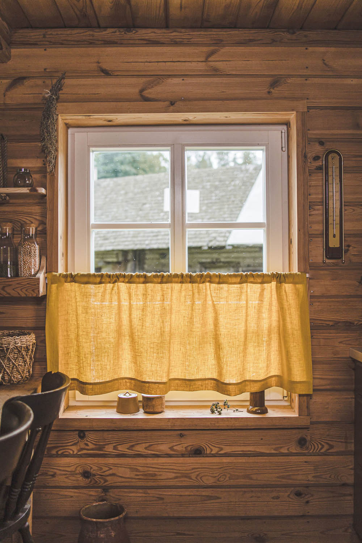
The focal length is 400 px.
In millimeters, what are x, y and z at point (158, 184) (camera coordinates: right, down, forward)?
(-116, -452, 2088)

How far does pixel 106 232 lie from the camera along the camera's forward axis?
2.09 metres

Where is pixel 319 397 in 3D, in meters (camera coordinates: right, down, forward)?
(0.67, 0.60, 1.93)

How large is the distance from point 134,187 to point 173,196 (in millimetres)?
215

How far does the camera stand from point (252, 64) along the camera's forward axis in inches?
77.4

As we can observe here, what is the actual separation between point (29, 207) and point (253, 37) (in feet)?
4.54

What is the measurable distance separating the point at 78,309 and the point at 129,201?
0.62m

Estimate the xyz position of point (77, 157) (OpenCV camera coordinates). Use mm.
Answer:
(-531, -587, 2064)

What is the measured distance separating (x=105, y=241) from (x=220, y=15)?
1211 mm

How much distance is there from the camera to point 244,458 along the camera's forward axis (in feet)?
6.23

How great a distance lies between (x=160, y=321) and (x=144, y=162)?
831 millimetres

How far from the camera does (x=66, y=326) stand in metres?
1.91

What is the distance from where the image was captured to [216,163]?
2088 millimetres

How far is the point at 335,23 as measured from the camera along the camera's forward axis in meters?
1.94

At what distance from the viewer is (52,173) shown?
193 cm

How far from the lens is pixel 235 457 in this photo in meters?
1.90

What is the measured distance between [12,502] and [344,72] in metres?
2.23

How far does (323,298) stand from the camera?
6.40 feet
